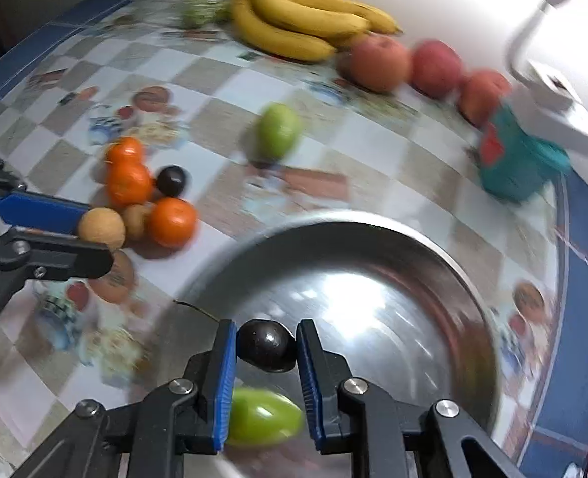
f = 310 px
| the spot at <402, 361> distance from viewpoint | 0.202 meters |
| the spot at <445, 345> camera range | 0.205 meters |
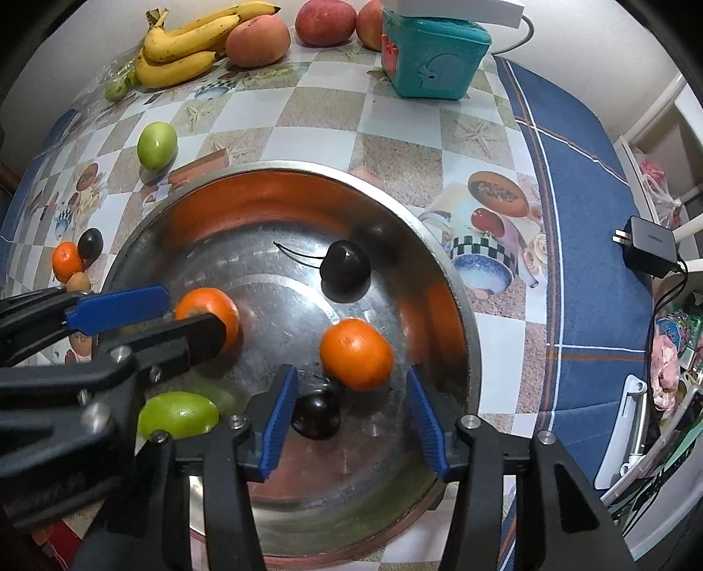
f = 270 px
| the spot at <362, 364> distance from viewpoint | 0.122 meters |
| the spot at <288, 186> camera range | 0.144 meters |
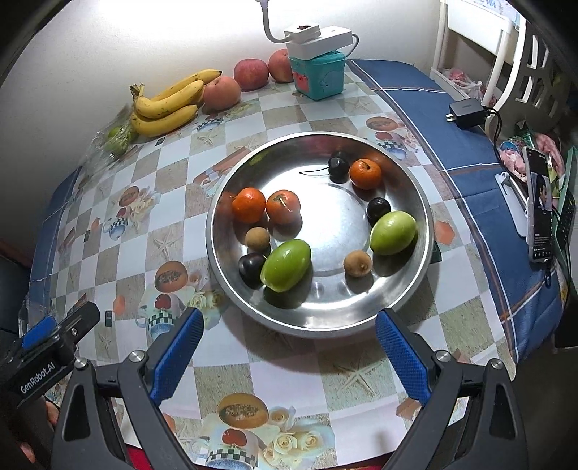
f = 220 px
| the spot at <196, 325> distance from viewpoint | 0.101 meters |
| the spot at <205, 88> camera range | 0.329 meters |
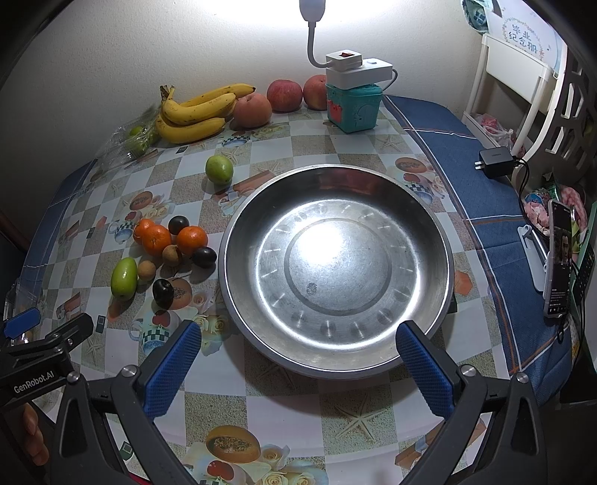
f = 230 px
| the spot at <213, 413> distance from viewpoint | 0.171 meters |
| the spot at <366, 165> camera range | 0.306 meters |
